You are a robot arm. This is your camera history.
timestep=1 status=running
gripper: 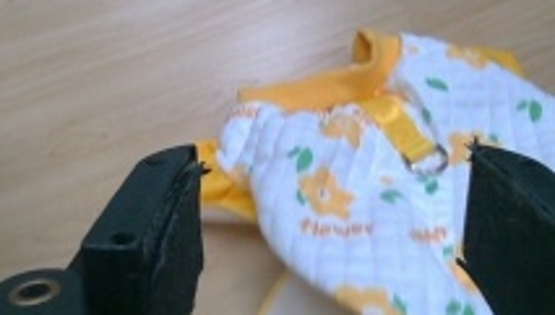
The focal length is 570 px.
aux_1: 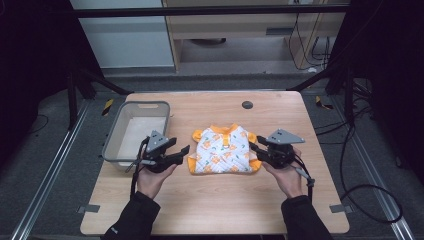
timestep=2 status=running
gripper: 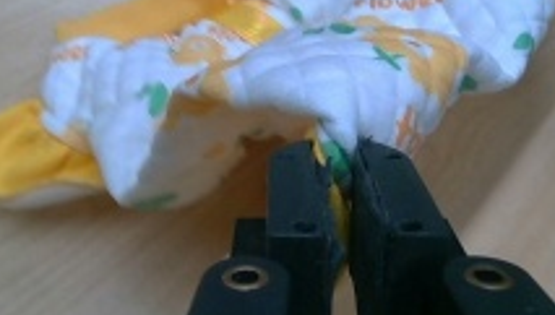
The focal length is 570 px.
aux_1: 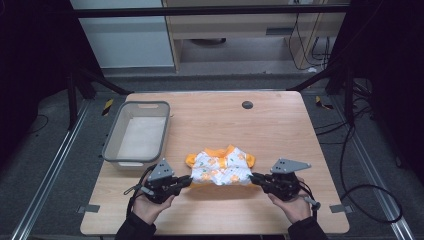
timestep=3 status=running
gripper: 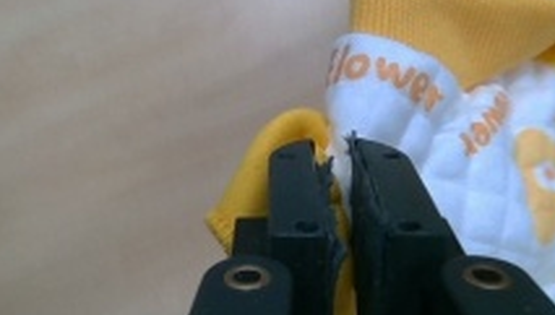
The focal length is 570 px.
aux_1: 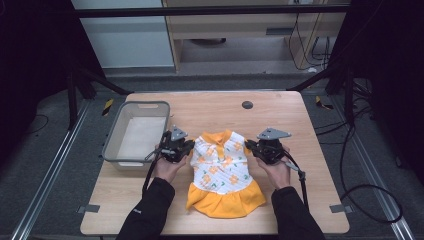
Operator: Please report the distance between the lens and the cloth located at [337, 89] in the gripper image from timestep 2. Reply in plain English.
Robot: From the lens, the cloth located at [337, 89] in the gripper image from timestep 2 is about 12.2 centimeters away.
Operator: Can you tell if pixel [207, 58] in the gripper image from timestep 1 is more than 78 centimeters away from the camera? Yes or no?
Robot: No.
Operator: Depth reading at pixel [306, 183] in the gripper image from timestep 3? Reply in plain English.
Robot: Along the camera's viewing axis, pixel [306, 183] in the gripper image from timestep 3 is 8.8 centimeters out.
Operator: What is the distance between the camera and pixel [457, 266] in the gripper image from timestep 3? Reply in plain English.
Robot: The estimated depth of pixel [457, 266] in the gripper image from timestep 3 from the camera is 7.2 centimeters.
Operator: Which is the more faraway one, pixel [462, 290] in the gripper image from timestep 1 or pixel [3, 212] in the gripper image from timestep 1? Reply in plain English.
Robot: From the camera's viewpoint, the farther of pixel [462, 290] in the gripper image from timestep 1 and pixel [3, 212] in the gripper image from timestep 1 is pixel [3, 212] in the gripper image from timestep 1.
